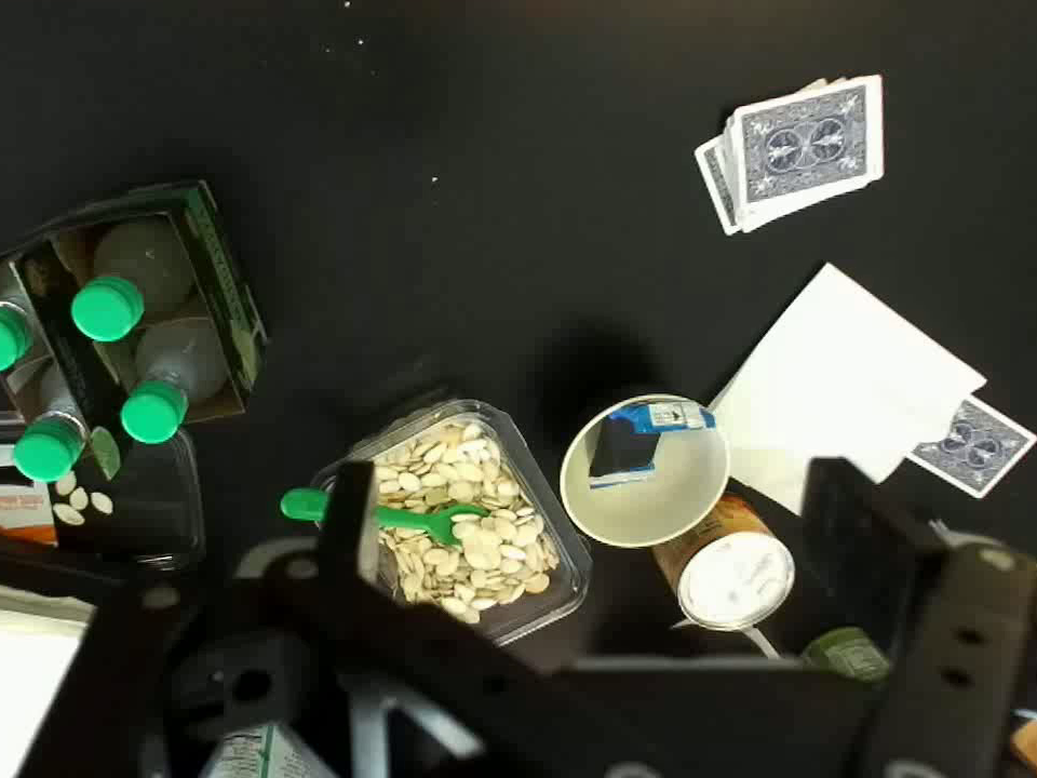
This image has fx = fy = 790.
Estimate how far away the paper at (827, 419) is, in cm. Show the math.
True span ≈ 15.8 cm
Opposite edges: (768, 495), (905, 320)
Span in the image = √((905 - 768)² + (495 - 320)²) = 222 px
Distance from the camera = focal length × true span / span in the image = 790 × 15.8 / 222 = 56.2 cm
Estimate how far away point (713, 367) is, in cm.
56.1
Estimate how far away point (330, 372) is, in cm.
54.3
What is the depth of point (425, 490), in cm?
54.2
